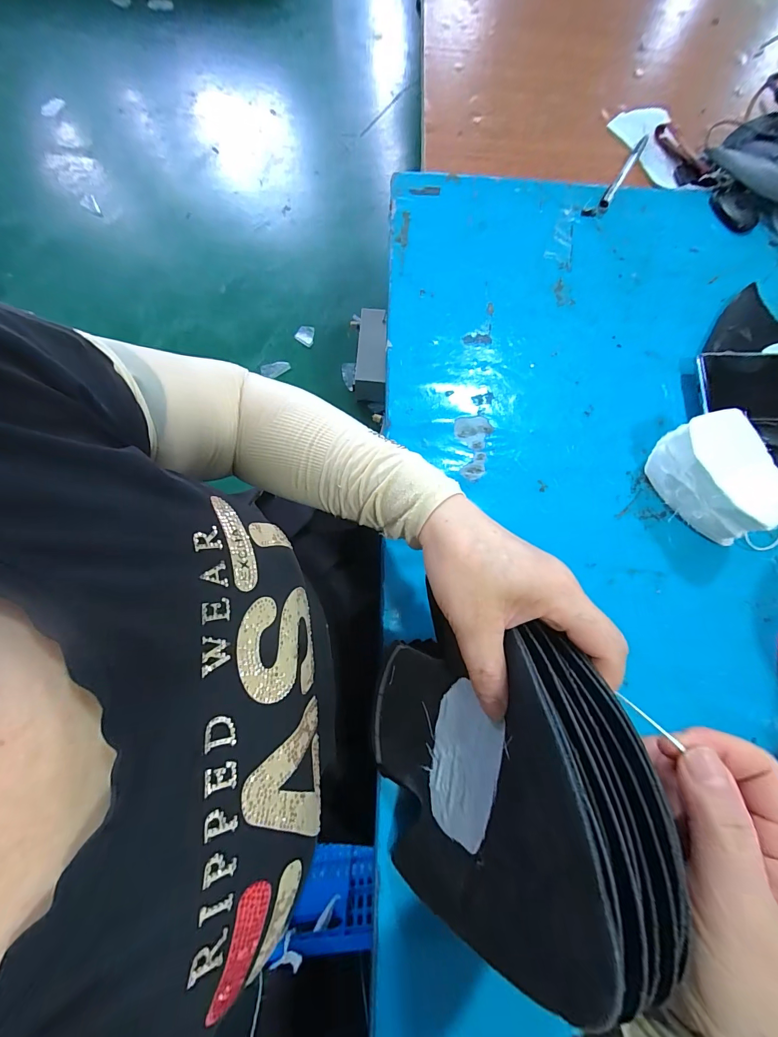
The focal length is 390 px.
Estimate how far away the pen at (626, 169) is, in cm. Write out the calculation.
Edges: (648, 135), (600, 209)
Actual span parallel to the image plane ≈ 10.0 cm
Span in pixels = √((648 − 600)² + (209 − 135)²) = 88 px
Distance from the camera = focal length × actual span / span in pixels = 390 × 10.0 / 88 = 44.3 cm
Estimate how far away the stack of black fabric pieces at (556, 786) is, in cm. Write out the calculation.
Edges: (384, 663), (685, 967)
Actual span parallel to the image plane ≈ 25.3 cm
Span in pixels = √((685 − 384)² + (967 − 663)²) = 428 px
Distance from the camera = focal length × actual span / span in pixels = 390 × 25.3 / 428 = 23.1 cm
